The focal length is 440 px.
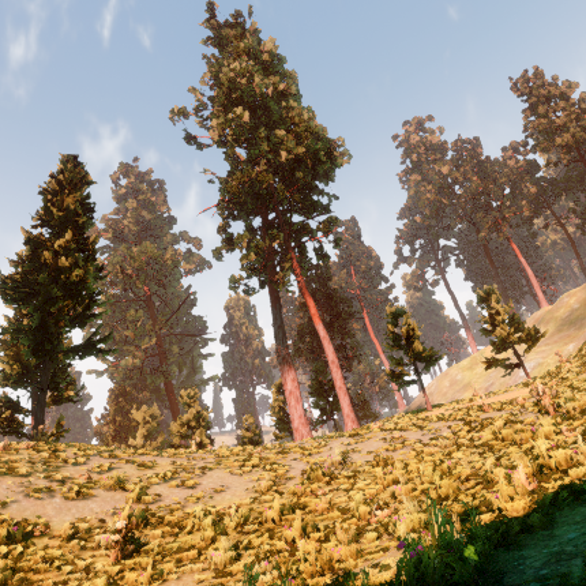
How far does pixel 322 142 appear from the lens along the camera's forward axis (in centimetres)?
3610

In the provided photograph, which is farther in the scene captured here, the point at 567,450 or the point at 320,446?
the point at 320,446

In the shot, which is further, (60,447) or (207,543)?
(60,447)

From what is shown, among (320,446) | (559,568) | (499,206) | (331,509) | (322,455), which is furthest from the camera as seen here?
(499,206)

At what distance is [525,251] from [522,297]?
8163 mm

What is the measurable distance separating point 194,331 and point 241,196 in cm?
4655

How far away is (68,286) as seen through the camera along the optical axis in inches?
865

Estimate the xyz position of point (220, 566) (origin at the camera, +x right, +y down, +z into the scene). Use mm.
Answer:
(-1226, 4621, 8063)

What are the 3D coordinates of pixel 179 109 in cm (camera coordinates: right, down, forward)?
(-989, -1609, 3712)

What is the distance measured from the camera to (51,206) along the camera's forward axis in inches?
931

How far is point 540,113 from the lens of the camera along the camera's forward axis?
185 ft

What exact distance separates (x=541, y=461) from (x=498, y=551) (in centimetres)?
283

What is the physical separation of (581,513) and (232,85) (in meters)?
38.1

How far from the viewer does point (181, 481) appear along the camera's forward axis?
13270 millimetres

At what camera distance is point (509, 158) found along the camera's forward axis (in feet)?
235

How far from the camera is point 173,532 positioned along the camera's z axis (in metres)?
10.4

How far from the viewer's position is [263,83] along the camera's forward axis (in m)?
37.5

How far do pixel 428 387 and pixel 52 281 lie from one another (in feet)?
170

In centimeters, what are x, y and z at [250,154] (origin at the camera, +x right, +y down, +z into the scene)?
(-373, -1223, 3734)

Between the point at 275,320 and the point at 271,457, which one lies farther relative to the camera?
the point at 275,320

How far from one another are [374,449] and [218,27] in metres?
44.9

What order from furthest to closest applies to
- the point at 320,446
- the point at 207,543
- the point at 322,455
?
1. the point at 320,446
2. the point at 322,455
3. the point at 207,543

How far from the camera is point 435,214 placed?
223 feet
